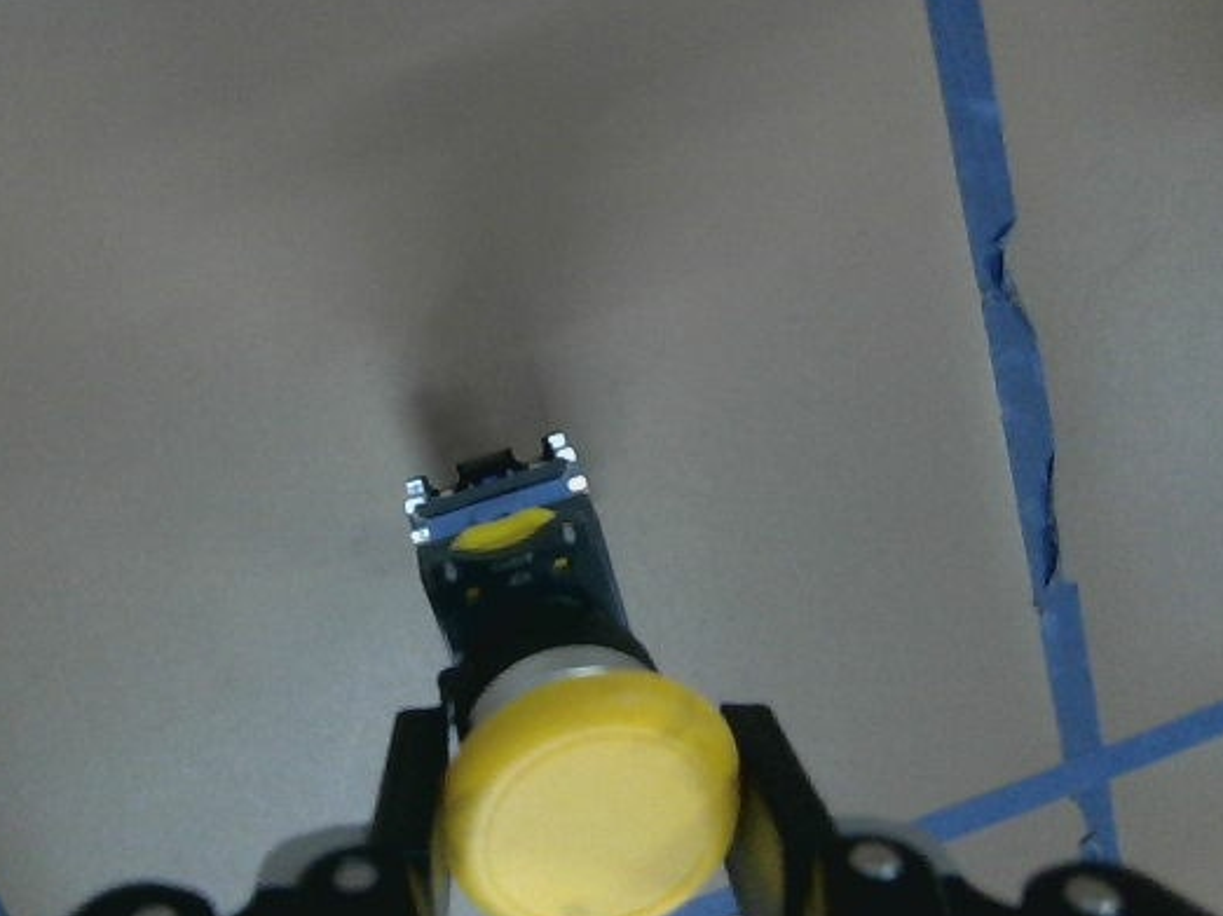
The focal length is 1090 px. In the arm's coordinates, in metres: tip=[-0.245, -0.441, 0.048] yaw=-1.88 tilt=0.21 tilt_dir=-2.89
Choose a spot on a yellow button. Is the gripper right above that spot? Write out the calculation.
Yellow button: at (586, 800)
Spot straight below the gripper: (581, 774)
Gap right in the image ≈ -0.004 m
Gap up in the image ≈ 0.011 m (measured parallel to the ground, though from here the point appears below the landing spot)
Image right, in the arm's axes = (cos(yaw), sin(yaw)) = (cos(-1.88), sin(-1.88)) = (-0.304, -0.953)
Image up, in the arm's axes = (-sin(yaw), cos(yaw)) = (0.953, -0.304)
Move = gap right * image right + gap up * image up = -0.004 * (-0.304, -0.953) + 0.011 * (0.953, -0.304) = (0.012, 0.000) m
Goal = tip + move = (-0.245, -0.441) + (0.012, 0.000) = (-0.233, -0.441) m
Length of the move = sqrt(0.012^2 + 0.000^2) = 0.012 m
Lined up (within 0.02 m)? 0.012 < 0.02, so yes
